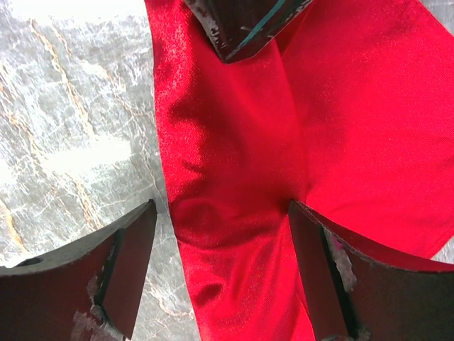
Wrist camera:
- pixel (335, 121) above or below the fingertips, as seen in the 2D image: above
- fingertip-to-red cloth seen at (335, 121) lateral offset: right: 2 inches
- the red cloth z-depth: 6 inches
